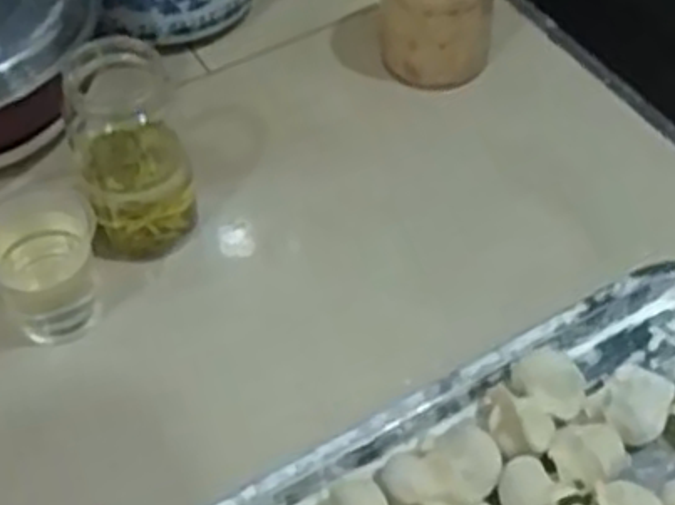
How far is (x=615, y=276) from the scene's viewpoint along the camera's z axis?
676mm

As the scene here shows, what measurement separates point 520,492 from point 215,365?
0.20m

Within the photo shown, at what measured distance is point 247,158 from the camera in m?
0.76

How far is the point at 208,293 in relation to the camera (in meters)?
0.70

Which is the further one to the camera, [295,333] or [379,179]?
[379,179]

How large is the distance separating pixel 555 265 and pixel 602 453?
14.3 centimetres

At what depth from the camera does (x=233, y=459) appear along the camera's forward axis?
0.65 meters

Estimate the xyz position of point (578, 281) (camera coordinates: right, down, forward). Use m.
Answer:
(0.149, 0.018, 0.680)

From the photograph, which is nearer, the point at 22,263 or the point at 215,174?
the point at 22,263

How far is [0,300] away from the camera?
0.67 m

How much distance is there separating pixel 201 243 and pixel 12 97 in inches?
5.97

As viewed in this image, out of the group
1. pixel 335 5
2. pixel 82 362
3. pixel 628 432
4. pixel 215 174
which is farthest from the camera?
pixel 335 5

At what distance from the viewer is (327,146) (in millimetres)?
778

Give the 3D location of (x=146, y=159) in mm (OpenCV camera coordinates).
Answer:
(-121, -59, 693)

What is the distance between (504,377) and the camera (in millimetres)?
632

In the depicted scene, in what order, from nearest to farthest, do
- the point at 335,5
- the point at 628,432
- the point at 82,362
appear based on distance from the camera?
the point at 628,432, the point at 82,362, the point at 335,5

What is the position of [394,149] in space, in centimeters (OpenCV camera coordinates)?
(4.0, -7.3, 77.2)

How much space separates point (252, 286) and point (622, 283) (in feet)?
0.76

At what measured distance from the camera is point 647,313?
665mm

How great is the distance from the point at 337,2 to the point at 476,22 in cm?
15.8

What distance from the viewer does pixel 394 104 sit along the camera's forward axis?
804 mm

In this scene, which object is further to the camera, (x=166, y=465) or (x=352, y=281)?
(x=352, y=281)

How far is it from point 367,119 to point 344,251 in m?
0.12
